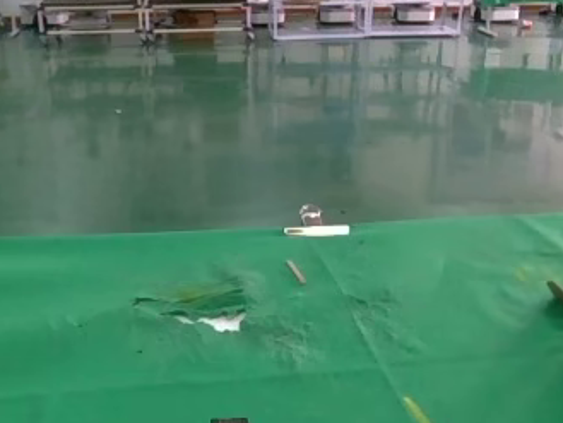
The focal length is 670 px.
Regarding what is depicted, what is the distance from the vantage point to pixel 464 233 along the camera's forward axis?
0.720 m

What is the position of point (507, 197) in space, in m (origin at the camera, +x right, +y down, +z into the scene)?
(0.857, -0.054, 2.678)

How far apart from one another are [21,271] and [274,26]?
15.371ft

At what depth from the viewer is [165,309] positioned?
564 mm

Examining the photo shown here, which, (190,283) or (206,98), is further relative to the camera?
(206,98)

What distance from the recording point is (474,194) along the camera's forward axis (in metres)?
2.717

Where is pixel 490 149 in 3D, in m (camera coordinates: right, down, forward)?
(0.936, -0.280, 3.153)

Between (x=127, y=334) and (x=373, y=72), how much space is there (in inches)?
160.35

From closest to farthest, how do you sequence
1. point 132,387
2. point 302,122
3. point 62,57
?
1. point 132,387
2. point 302,122
3. point 62,57

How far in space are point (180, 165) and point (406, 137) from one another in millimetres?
1110

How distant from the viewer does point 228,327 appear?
0.539m

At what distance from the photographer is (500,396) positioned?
474mm

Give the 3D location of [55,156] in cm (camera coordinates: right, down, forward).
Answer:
(-102.0, -24.7, 294.0)

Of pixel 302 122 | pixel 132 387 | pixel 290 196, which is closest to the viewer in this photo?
pixel 132 387

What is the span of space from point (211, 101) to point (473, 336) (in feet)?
10.850

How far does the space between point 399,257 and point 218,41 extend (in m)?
4.628

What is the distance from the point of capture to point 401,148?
315.8cm

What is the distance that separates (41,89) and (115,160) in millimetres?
1343

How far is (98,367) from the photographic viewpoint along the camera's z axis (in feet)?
1.590

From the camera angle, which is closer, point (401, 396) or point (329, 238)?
point (401, 396)

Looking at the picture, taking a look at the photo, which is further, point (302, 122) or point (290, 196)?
point (302, 122)

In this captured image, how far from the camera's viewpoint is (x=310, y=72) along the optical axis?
4.331 metres

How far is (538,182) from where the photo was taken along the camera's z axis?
281.1 centimetres
